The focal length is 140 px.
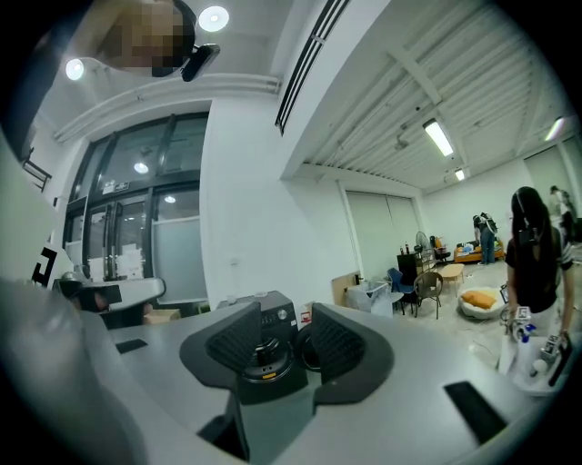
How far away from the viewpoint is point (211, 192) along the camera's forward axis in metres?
1.516

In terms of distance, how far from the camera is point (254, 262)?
1543mm

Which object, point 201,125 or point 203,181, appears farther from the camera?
point 201,125

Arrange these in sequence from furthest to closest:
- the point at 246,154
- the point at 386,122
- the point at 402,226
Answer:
the point at 402,226 > the point at 246,154 > the point at 386,122

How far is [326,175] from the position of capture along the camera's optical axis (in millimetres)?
2063

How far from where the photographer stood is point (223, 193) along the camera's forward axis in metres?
1.560

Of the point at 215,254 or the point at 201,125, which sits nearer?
the point at 215,254

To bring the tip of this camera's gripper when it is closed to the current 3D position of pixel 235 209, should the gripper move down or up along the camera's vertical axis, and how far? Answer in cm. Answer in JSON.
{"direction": "up", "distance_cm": 36.4}

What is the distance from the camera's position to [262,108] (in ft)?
6.635

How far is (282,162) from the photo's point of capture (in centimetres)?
164.8

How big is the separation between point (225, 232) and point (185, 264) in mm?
736

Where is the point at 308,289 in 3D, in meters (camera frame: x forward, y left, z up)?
(1.694, -0.252, -0.705)

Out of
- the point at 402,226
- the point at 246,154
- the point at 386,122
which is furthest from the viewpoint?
the point at 402,226

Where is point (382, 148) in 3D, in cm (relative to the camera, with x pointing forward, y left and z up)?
(163.8, -141.3, 131.6)

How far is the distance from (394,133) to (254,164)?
1977mm

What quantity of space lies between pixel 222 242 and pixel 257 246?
41.3 cm

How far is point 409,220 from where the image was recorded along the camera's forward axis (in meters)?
3.163

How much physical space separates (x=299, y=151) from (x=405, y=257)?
2526 millimetres

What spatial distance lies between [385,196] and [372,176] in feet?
2.630

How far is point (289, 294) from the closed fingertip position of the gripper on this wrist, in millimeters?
1647

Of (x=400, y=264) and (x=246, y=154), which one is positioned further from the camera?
(x=400, y=264)

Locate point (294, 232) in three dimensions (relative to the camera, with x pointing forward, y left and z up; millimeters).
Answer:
(1772, -64, 38)

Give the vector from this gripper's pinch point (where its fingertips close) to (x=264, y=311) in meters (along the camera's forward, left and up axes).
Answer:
(0.690, 0.152, -0.430)

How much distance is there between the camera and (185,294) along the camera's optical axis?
1.457 meters

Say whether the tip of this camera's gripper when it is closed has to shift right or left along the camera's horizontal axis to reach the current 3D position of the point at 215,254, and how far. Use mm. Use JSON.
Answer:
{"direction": "left", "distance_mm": 814}

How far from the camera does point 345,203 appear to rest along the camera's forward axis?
7.037 feet

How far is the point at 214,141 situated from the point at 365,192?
295.3cm
